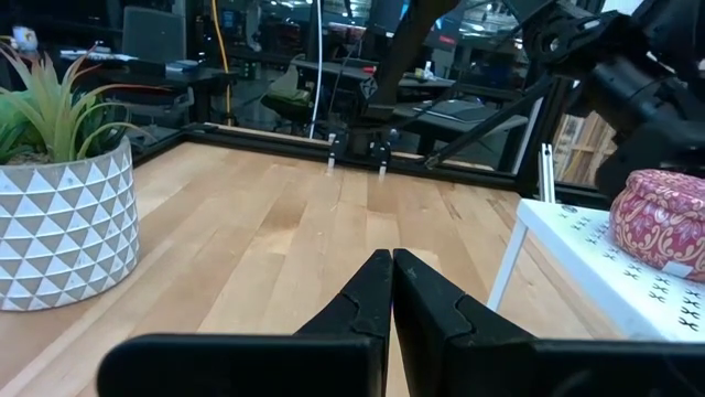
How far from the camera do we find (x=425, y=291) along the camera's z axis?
0.08m

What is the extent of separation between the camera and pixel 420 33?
0.57 metres

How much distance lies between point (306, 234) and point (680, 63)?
0.41 meters

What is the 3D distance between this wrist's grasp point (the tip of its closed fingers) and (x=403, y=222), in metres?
0.45

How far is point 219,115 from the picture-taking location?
8.739 ft

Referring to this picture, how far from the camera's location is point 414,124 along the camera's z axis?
1127mm

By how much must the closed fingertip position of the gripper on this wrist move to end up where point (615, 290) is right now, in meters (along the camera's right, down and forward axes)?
(0.108, 0.021, 0.051)

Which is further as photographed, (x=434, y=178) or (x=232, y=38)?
(x=232, y=38)

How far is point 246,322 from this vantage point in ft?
1.04

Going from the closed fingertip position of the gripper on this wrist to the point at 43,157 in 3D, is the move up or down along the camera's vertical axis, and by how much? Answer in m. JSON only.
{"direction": "up", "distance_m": 0.055}

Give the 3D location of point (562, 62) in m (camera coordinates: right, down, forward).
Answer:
(0.206, -0.139, 0.352)

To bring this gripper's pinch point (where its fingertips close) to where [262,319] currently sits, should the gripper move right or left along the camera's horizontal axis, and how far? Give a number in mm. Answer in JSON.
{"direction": "left", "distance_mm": 95}

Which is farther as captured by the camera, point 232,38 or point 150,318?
point 232,38

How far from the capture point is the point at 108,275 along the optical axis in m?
0.32

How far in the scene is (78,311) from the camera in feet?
0.98

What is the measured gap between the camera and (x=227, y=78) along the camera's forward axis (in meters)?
2.29

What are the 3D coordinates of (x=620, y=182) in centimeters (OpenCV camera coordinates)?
(19.2, -1.5, 25.6)

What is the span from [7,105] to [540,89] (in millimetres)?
773

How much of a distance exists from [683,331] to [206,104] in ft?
7.74

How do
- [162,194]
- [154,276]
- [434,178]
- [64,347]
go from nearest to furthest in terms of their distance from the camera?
[64,347]
[154,276]
[162,194]
[434,178]

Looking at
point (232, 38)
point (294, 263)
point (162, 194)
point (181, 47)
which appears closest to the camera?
point (294, 263)

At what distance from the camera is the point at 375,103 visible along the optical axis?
0.67 m

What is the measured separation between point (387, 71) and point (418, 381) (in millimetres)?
613

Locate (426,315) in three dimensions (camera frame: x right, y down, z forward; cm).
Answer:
(1.4, 2.2, 6.9)

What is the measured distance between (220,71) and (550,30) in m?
2.33

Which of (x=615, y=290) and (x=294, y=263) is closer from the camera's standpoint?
(x=615, y=290)

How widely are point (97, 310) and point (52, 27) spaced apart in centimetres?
395.8
